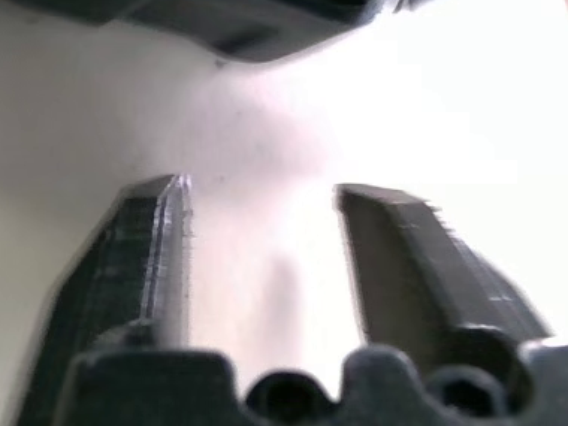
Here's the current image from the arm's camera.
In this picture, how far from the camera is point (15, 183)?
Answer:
Roughly 94 millimetres.
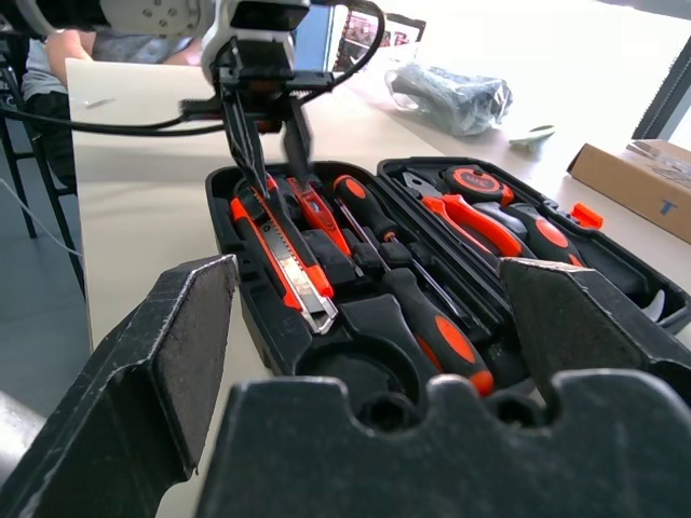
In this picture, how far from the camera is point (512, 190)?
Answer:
Roughly 408 millimetres.
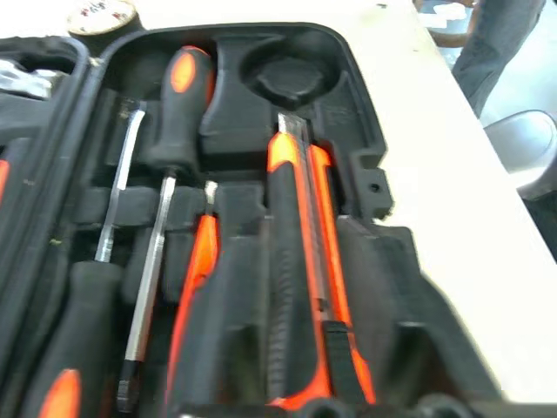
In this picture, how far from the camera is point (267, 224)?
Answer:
Roughly 105 millimetres.
